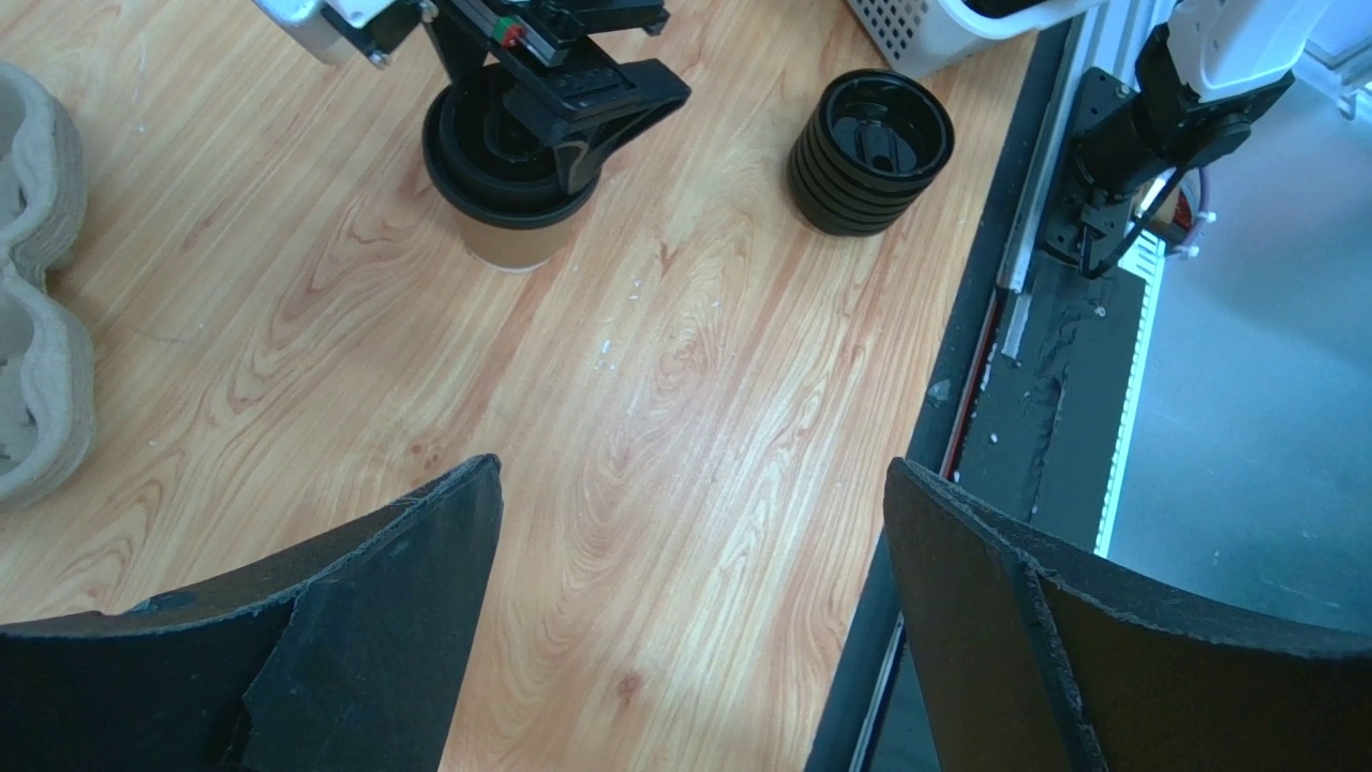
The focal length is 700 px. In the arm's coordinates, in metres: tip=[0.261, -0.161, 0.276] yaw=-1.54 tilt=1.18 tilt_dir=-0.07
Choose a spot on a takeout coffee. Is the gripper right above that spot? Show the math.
Takeout coffee: pixel (519, 239)
Going straight down, the gripper lands at: (587, 555)
Offset right in the image: about -0.050 m
Offset up in the image: about 0.158 m
Image right, in the arm's axes = (cos(yaw), sin(yaw)) = (cos(-1.54), sin(-1.54)) = (0.031, -1.000)
Image up, in the arm's axes = (-sin(yaw), cos(yaw)) = (1.000, 0.031)
Move = offset right * image right + offset up * image up = -0.050 * (0.031, -1.000) + 0.158 * (1.000, 0.031) = (0.156, 0.055) m
Target = tip + move = (0.261, -0.161) + (0.156, 0.055) = (0.417, -0.106) m
Distance to move = sqrt(0.156^2 + 0.055^2) = 0.165 m
Lined up (within 0.02 m)? 0.165 >= 0.02, so no
